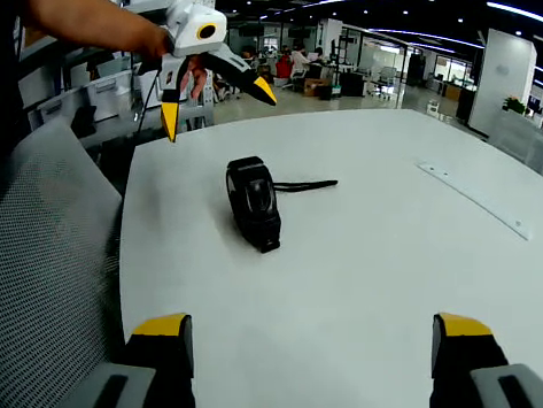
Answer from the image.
Input: Depth check: is the point at (184, 221) in front of the point at (420, 104) from the camera's point of view?
Output: Yes
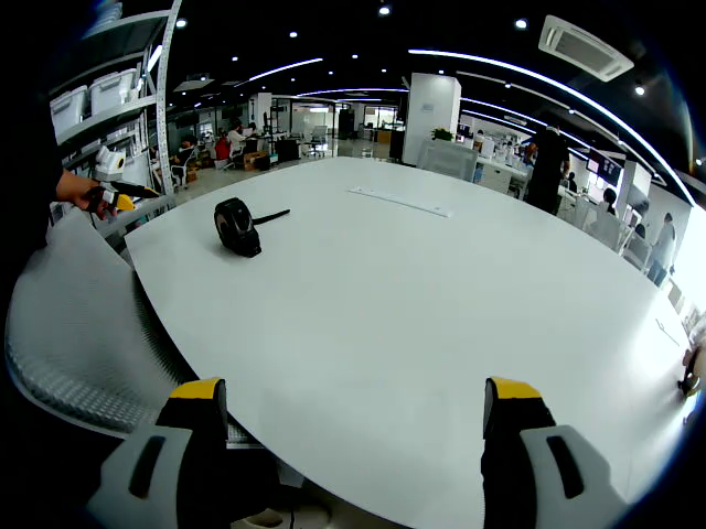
Input: Depth check: is the point at (438, 89) in front of the point at (273, 419) from the camera's point of view?
Output: No
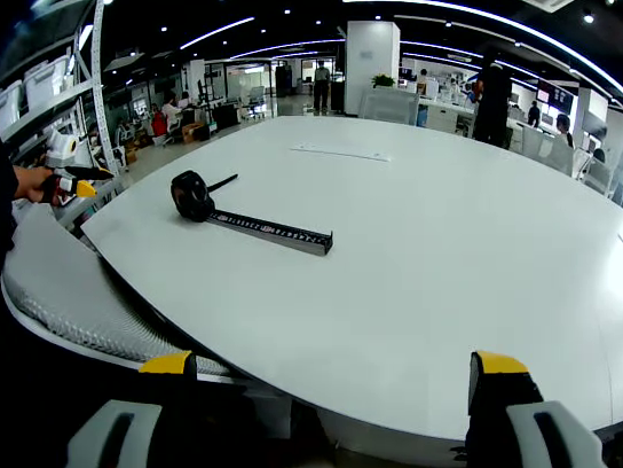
Input: Depth check: is the point at (468, 240) in front of the point at (211, 160) from the camera's point of view?
Output: Yes
